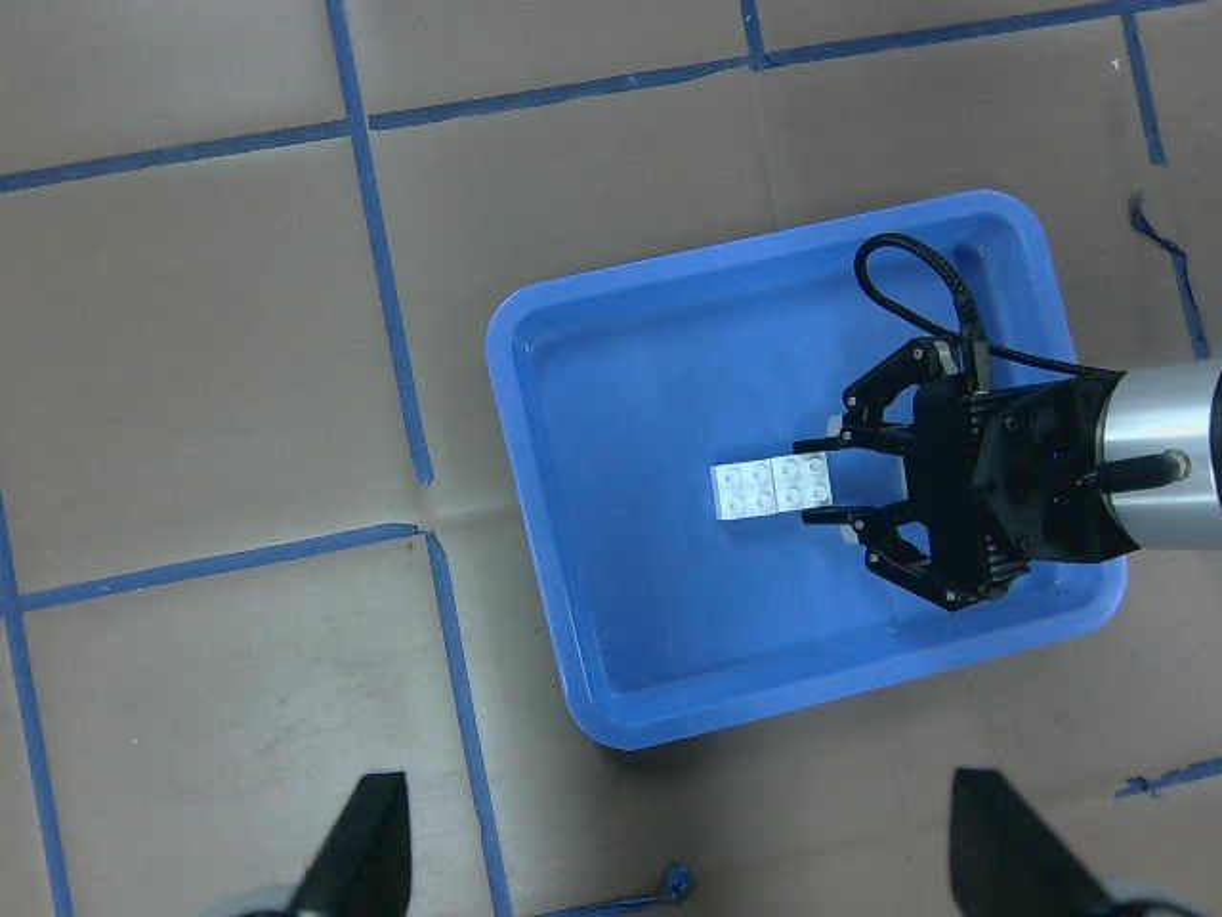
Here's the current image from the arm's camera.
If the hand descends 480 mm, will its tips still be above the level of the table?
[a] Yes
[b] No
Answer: b
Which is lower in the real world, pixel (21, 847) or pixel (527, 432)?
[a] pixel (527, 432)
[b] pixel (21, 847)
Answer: b
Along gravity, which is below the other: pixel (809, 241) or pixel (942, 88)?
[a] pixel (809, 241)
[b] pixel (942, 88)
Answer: b
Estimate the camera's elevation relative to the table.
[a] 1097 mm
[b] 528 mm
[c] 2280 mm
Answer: b
